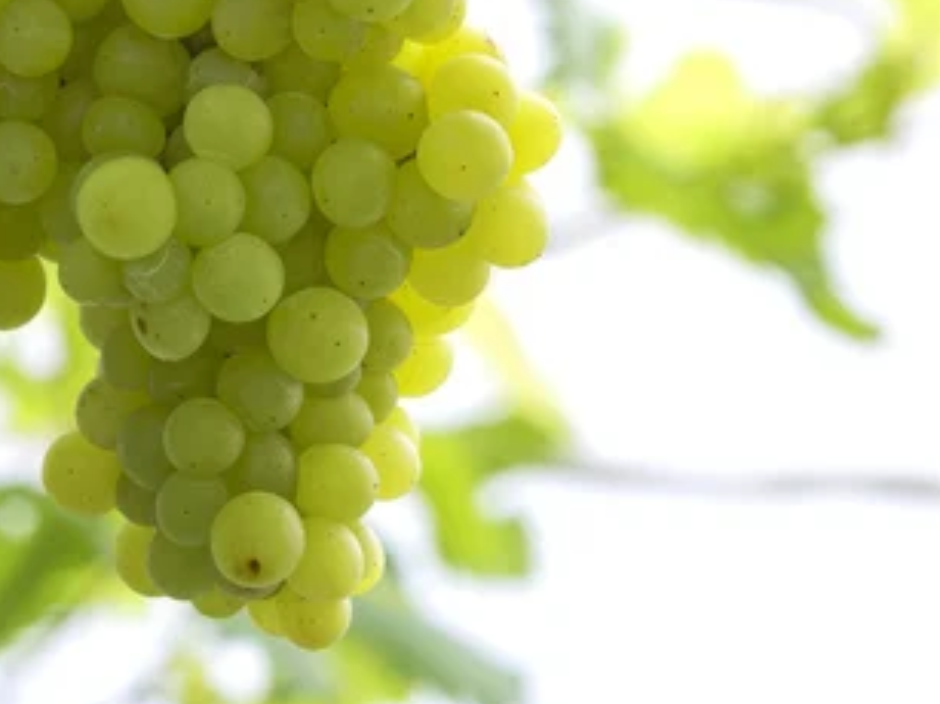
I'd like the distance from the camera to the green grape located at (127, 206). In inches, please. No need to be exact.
20

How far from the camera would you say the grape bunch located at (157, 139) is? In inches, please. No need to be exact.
21

